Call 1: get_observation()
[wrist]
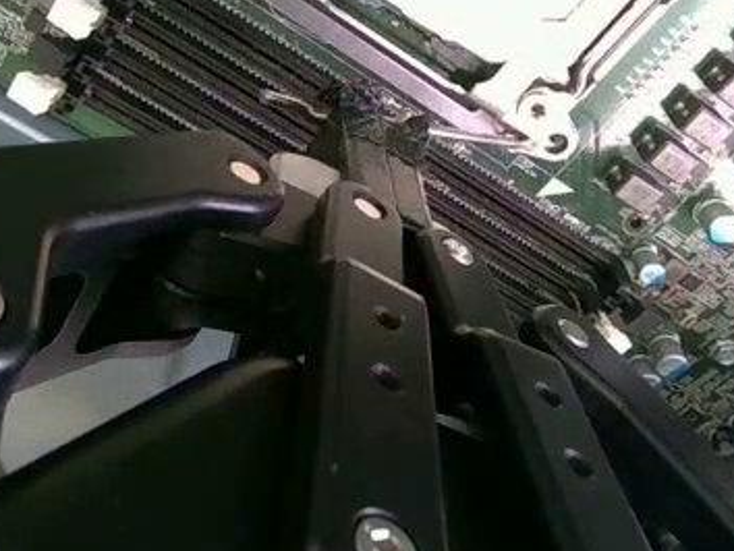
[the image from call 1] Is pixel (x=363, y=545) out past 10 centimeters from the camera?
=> No.
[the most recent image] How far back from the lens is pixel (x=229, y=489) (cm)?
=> 7.1
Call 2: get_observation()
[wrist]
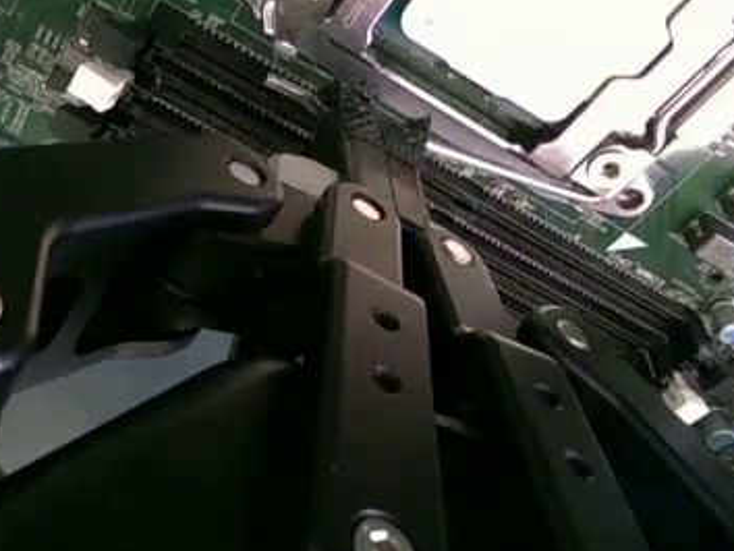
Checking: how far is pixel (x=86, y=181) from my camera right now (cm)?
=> 9.2
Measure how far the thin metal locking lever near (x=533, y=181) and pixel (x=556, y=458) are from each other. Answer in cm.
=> 9.6
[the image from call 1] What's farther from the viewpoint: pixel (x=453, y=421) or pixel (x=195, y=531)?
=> pixel (x=453, y=421)
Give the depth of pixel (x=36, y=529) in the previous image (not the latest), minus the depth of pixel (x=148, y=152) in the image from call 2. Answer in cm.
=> -4.4
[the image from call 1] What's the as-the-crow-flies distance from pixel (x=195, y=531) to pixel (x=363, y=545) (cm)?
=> 1.3
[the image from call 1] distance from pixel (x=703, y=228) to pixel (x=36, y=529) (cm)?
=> 18.1
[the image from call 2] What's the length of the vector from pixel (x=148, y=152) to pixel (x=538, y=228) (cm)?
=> 10.1
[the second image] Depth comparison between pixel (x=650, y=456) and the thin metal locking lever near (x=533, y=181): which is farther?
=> thin metal locking lever near (x=533, y=181)
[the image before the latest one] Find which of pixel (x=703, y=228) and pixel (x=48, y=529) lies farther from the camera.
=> pixel (x=703, y=228)
